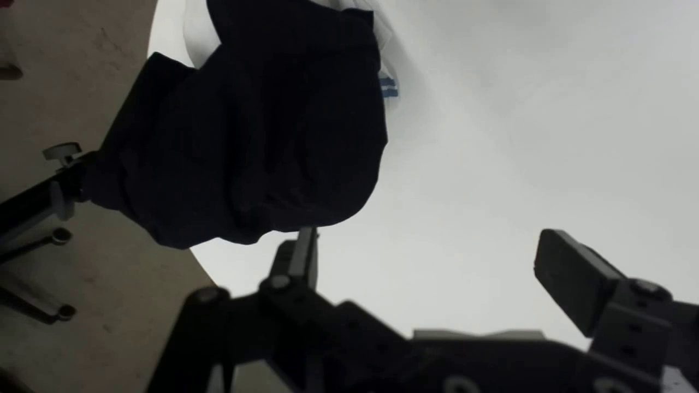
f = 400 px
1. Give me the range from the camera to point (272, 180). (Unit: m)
roughly 0.299 metres
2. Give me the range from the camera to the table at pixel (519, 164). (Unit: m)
roughly 0.556 metres
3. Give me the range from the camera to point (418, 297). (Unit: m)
roughly 0.675 metres
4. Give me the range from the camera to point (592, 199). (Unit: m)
roughly 0.569 metres
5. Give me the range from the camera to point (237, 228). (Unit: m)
roughly 0.338 metres
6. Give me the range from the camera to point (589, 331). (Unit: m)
roughly 0.130 metres
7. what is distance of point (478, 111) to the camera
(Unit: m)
roughly 0.529 metres
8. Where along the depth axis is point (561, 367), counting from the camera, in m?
roughly 0.088 metres
